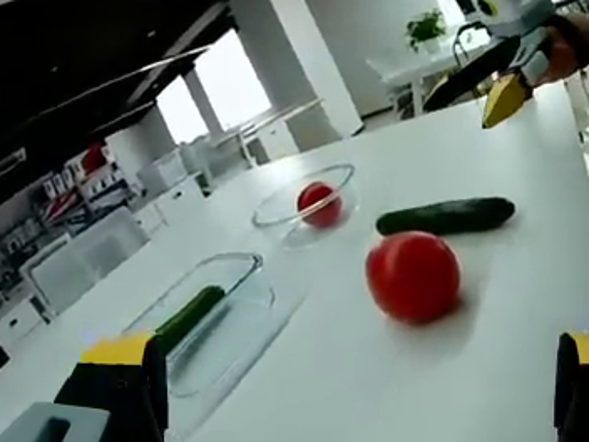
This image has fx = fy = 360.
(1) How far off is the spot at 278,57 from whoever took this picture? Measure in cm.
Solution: approximately 408.9 cm
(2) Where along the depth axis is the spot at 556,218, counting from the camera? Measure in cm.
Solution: approximately 25.8 cm
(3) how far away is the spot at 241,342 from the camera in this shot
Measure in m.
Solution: approximately 0.368 m
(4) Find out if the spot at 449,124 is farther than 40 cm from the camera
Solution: yes
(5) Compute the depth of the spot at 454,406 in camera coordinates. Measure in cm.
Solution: approximately 18.1 cm
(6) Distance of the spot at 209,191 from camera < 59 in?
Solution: no
